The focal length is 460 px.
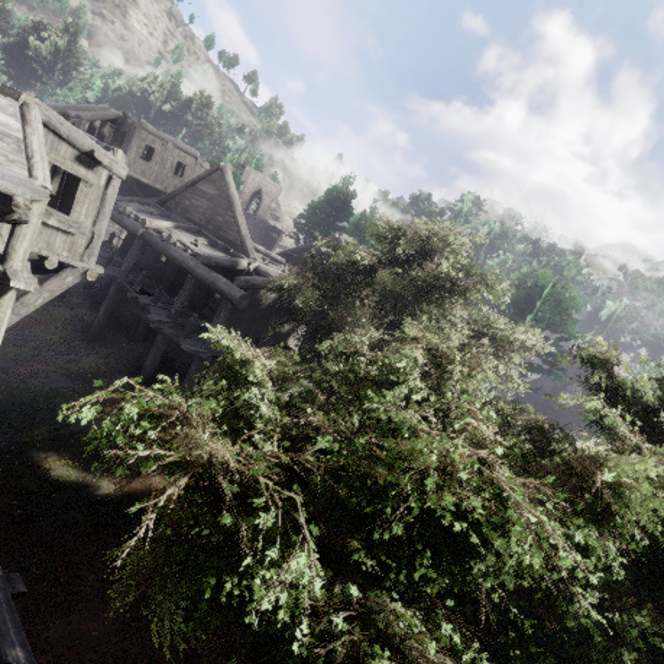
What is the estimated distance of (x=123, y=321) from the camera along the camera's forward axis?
72.0 feet

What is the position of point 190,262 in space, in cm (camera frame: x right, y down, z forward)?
(-534, -258, 1675)

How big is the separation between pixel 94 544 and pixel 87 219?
795 centimetres

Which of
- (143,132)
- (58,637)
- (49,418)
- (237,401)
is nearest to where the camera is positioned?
(237,401)

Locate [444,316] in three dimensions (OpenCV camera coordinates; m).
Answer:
(3.16, -0.46, 13.84)

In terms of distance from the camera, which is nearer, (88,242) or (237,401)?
(237,401)

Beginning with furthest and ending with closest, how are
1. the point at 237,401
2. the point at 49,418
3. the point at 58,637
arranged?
the point at 49,418 > the point at 58,637 > the point at 237,401

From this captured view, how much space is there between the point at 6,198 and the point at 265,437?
6.49m

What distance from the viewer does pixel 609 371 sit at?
7.66 m

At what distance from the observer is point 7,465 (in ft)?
37.7

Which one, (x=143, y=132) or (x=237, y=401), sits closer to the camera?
(x=237, y=401)

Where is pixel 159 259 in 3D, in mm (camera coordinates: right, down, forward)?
(-8328, -3466, 21446)

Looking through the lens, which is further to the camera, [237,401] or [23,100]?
[23,100]

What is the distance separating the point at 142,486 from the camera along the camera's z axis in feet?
40.7

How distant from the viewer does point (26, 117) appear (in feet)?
28.9

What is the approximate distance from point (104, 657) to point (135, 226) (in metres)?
15.8

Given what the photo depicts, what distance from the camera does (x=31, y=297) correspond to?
10.8 m

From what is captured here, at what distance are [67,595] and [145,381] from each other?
28.2ft

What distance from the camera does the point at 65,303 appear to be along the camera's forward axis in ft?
71.7

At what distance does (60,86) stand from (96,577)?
223 ft

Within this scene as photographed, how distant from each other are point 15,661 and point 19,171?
7636mm

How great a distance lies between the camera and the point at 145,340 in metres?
20.7

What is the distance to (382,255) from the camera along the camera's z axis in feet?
45.1
